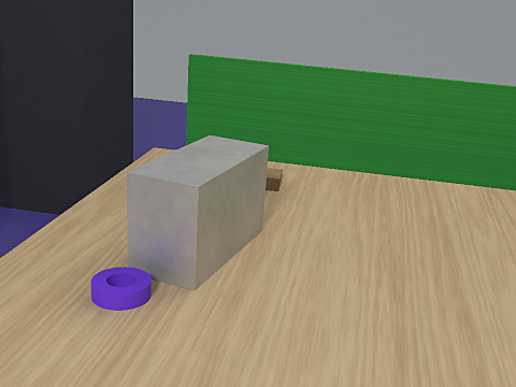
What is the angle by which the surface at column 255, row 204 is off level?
around 90°
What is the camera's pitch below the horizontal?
around 20°
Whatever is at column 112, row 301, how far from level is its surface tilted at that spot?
around 90°
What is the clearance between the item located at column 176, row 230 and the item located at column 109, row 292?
around 0.015 meters
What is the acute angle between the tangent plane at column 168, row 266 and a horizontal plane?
around 90°
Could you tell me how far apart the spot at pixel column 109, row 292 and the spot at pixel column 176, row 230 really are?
around 0.098 meters
